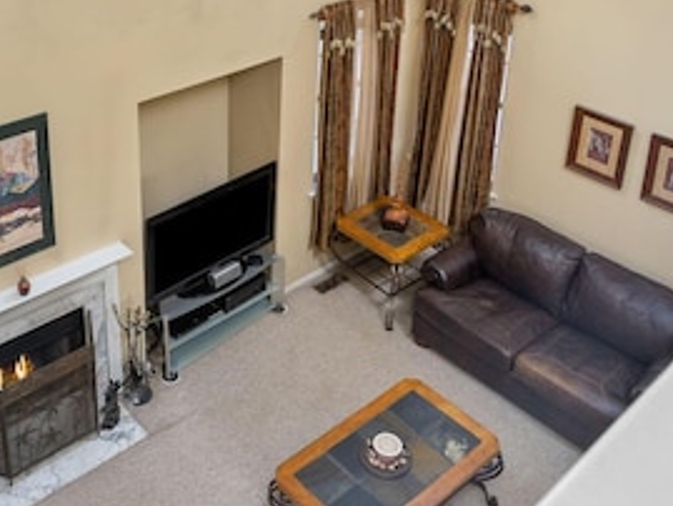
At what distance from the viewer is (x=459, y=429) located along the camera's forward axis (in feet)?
21.2

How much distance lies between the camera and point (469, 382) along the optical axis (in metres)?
7.54

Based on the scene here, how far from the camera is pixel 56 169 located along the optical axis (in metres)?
5.90

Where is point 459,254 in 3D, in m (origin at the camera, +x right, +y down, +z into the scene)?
(0.92, 0.00, 7.91)

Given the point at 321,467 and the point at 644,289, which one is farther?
the point at 644,289

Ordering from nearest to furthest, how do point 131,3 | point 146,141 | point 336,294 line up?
point 131,3
point 146,141
point 336,294

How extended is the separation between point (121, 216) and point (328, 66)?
195 centimetres

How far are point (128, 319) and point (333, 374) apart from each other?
160 cm

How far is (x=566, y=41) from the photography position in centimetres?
730

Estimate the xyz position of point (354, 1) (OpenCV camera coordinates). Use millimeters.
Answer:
(120, -1843, 7343)

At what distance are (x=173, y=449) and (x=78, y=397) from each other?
741mm

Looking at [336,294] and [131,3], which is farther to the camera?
[336,294]

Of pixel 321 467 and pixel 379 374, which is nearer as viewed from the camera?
pixel 321 467

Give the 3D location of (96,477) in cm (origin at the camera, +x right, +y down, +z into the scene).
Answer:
(-157, 146, 647)

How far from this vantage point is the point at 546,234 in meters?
7.74

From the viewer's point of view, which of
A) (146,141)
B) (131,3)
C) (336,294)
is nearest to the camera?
(131,3)

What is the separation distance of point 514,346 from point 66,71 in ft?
12.0

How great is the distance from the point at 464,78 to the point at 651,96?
56.5 inches

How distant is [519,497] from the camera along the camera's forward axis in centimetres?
668

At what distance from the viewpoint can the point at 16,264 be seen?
19.6 ft

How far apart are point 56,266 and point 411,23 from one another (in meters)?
3.49

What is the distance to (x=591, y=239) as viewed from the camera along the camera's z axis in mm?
7776

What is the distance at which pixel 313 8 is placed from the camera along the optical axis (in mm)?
7064
